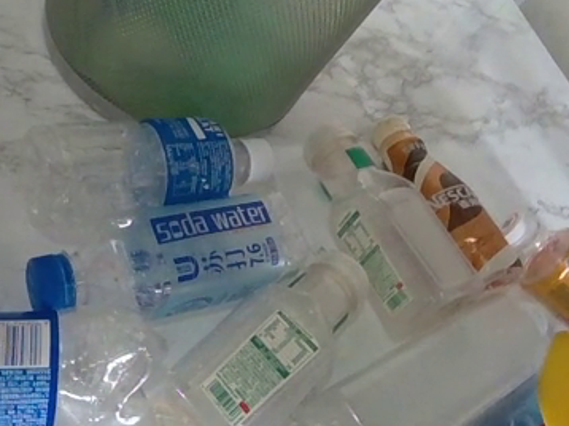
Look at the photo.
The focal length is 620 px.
[request] If you removed whichever of the blue-labelled bottle @ [177, 259] or the blue label @ [11, 350] is further left in the image, which would remain? Answer in JSON.
[reply] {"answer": "the blue-labelled bottle"}
[request] Moving a pointer leftward across the image, is the blue label @ [11, 350] reached after the blue-labelled bottle @ [177, 259]? Answer in JSON.
[reply] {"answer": "yes"}
[request] To bring the blue cap @ [50, 280] to the middle of the view, should the image content be dragged left or right? Answer in JSON.
[reply] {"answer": "right"}
[request] Suppose a straight sweep across the picture passes the white-labelled bottle @ [234, 391] and then the blue cap @ [50, 280]. Does it end on the left or right side? Answer in JSON.
[reply] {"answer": "left"}
